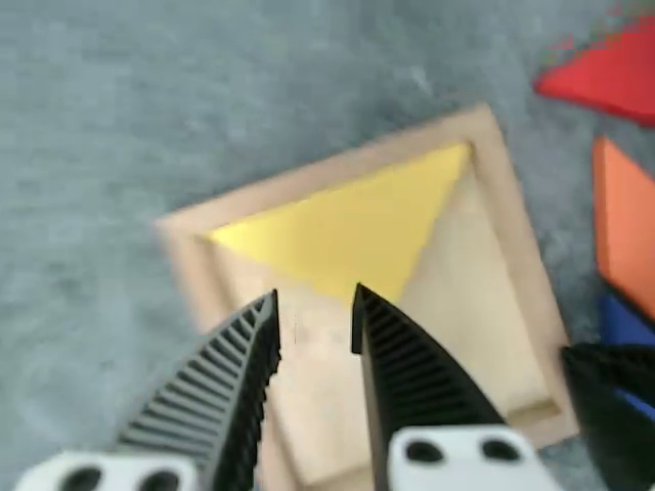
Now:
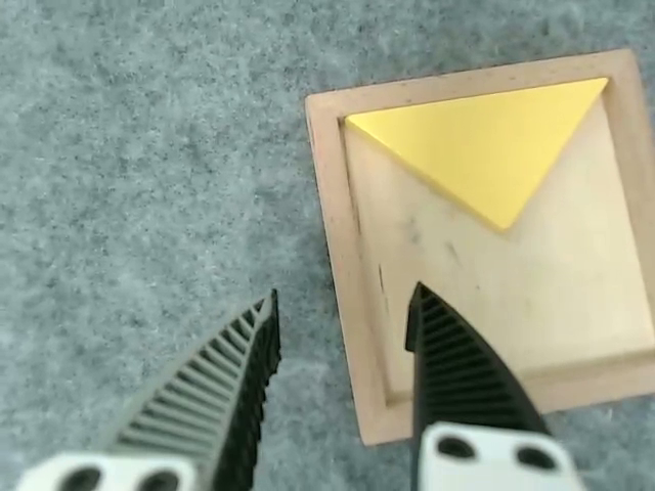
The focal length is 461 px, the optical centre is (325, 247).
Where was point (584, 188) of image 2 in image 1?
[462, 255]
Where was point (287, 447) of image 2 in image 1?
out of view
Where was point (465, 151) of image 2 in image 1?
[333, 246]
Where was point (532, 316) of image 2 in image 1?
hidden
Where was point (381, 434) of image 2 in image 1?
out of view
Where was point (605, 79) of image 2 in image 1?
[465, 145]
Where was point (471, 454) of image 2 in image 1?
on the gripper
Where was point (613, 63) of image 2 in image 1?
[473, 127]
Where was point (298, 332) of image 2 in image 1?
hidden
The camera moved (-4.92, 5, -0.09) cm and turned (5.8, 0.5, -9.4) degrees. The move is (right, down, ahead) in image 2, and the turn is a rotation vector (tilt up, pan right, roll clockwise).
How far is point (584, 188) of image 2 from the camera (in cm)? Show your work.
In image 1: (462, 255)
Lens distortion: small
Corrected for the turn = (462, 255) rotated by (-5.8, -0.5, 9.4) degrees = (452, 324)
Disparity in y = 324 - 188 = 136 px
Pixels from centre = 324 - 247 = 77 px
Depth = (focal length * move down - pixels from centre * move ahead) / disparity = (461 * 5 - 77 * (-0.09)) / 136 = (2305 - (-6.93)) / 136 = 2311.93 / 136 = 17.0 cm
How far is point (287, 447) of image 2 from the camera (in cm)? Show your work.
In image 1: out of view, so can't triangulate
Depth ≈ 16.0 cm
